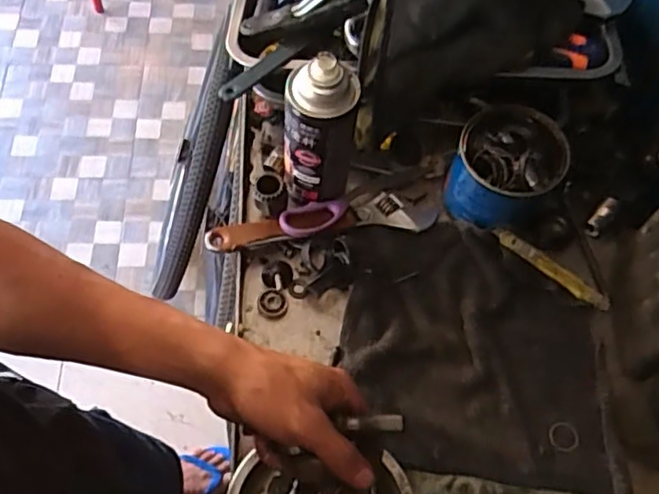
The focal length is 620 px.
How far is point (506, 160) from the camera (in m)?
0.573
